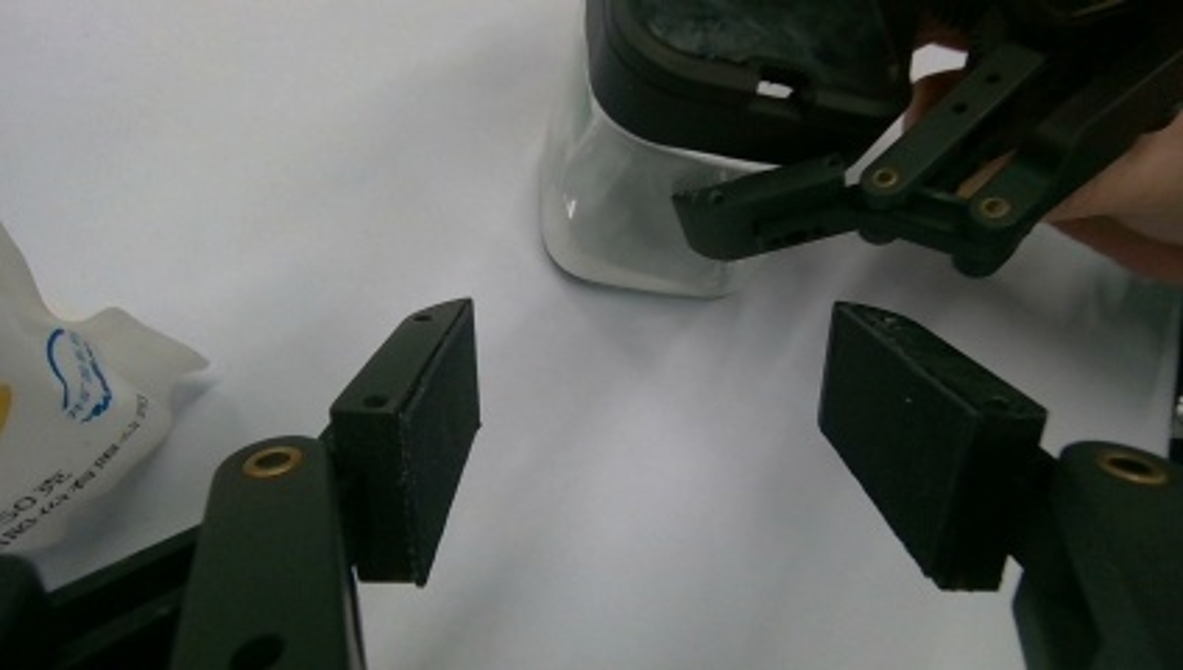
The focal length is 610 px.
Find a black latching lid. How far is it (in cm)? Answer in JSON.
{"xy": [754, 79], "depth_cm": 13.0}
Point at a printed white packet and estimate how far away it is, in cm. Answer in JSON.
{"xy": [93, 369], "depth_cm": 11.3}
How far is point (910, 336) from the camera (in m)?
0.092
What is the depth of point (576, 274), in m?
0.191
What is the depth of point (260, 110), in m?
0.195
